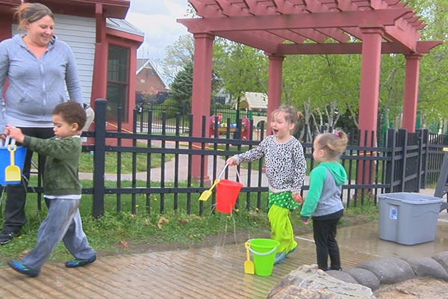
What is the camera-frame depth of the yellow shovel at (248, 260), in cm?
432.4
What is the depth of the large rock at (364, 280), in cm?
374.4
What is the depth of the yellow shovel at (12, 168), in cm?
375.4
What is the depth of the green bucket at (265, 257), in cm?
427.3
